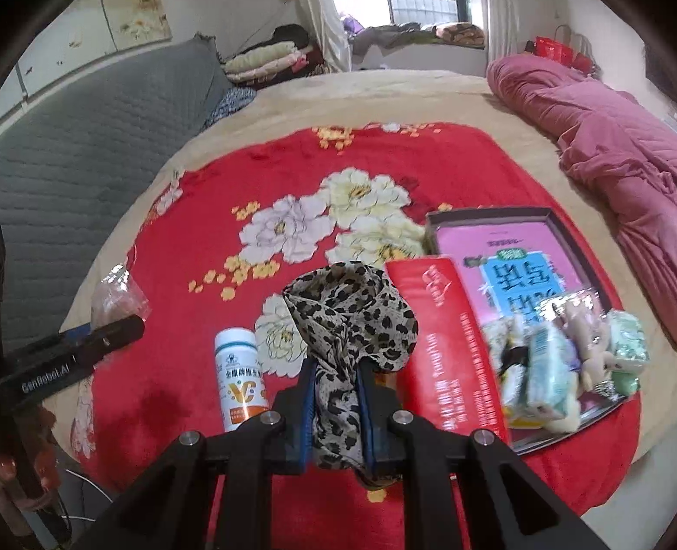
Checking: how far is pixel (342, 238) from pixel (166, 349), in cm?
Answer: ~29.2 cm
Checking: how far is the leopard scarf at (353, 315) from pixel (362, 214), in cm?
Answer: ~30.5 cm
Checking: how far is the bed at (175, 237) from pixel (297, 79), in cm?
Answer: ~149.8 cm
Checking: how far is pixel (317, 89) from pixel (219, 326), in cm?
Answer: ~124.3 cm
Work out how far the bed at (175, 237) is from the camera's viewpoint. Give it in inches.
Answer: ~18.1 in
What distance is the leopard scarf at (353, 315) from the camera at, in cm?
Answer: ~11.8 cm
